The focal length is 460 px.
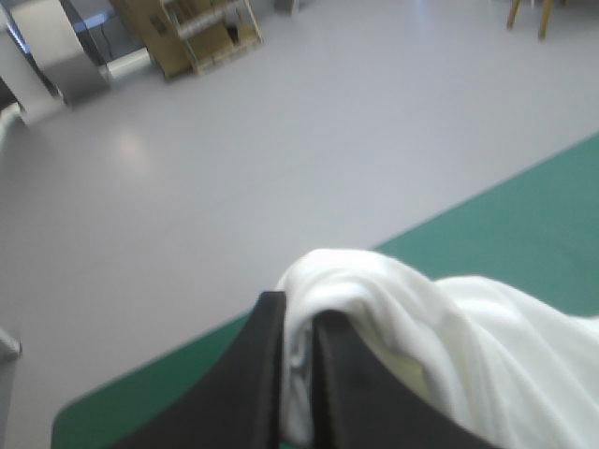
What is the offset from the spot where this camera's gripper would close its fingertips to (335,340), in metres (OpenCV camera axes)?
(0.006, -0.005, -0.030)

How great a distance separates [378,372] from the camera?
3.13 inches

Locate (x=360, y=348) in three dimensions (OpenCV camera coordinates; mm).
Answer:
(12, 28, 87)

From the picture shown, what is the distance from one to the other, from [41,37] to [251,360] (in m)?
5.020

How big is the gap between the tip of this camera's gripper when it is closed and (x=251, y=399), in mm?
50

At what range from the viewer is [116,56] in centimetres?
502.4

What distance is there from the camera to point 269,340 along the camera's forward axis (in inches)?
3.53

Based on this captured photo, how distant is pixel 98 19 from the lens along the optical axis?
4836mm

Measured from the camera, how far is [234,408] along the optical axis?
2.68 inches

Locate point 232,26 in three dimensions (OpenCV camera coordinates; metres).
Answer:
(-0.574, -1.594, 4.231)

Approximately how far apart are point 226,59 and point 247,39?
27.7 centimetres

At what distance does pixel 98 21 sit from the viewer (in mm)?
4844

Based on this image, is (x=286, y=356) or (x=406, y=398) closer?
(x=406, y=398)

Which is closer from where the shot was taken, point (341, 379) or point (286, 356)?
point (341, 379)

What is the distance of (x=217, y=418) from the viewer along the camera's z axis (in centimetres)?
6.5

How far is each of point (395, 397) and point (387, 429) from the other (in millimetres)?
10

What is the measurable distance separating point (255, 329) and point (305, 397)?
29mm

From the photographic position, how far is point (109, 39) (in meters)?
4.954

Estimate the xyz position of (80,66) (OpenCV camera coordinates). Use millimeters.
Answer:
(-2047, -1282, 4437)

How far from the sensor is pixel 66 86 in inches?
178.51

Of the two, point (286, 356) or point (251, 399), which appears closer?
point (251, 399)
